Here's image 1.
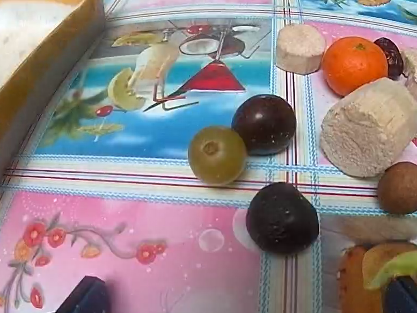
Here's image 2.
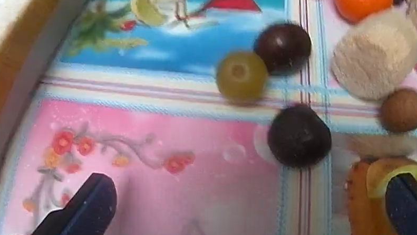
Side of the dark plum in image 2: right.
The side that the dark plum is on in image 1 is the right.
